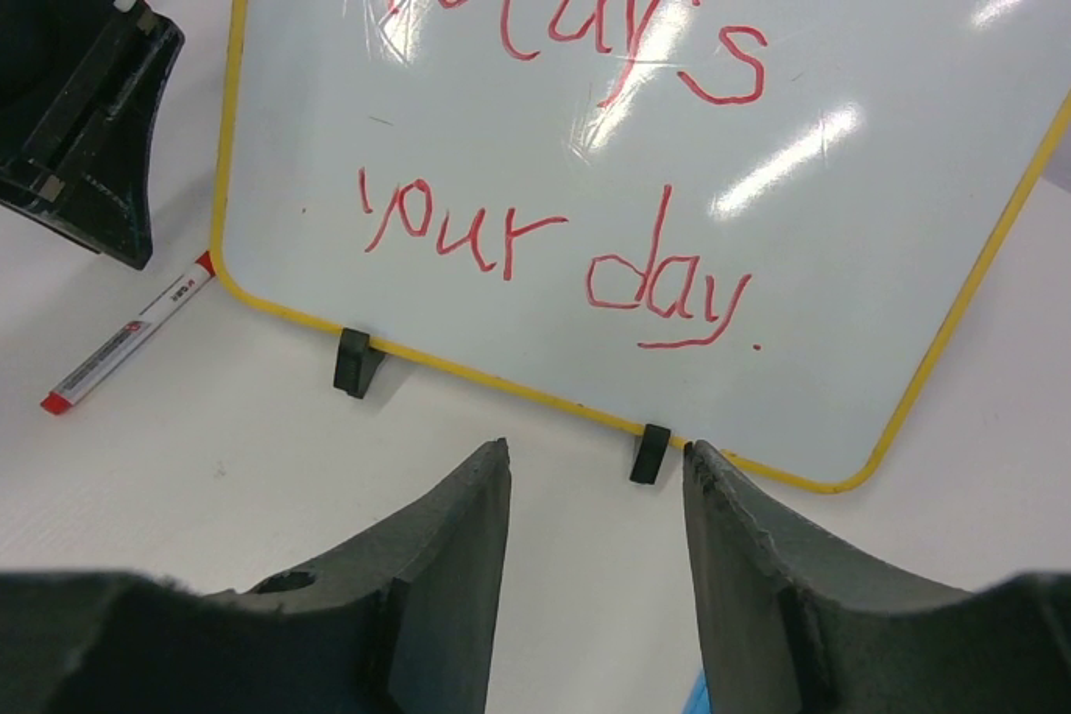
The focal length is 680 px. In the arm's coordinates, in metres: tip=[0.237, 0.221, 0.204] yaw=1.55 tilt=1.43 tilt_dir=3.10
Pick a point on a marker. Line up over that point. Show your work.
Marker: at (94, 370)
Spot straight below the gripper: (522, 623)
Offset right in the image ≈ -0.218 m
Offset up in the image ≈ 0.109 m
Image right, in the arm's axes = (cos(yaw), sin(yaw)) = (cos(1.55), sin(1.55)) = (0.021, 1.000)
Image up, in the arm's axes = (-sin(yaw), cos(yaw)) = (-1.000, 0.021)
Move = offset right × image right + offset up × image up = -0.218 × (0.021, 1.000) + 0.109 × (-1.000, 0.021) = (-0.114, -0.216) m
Goal = tip + move = (0.237, 0.221) + (-0.114, -0.216) = (0.123, 0.005) m
Length of the move = √((-0.114)² + (-0.216)²) = 0.244 m
Lined up before the move (within 0.02 m)? 0.244 ≥ 0.02, so no
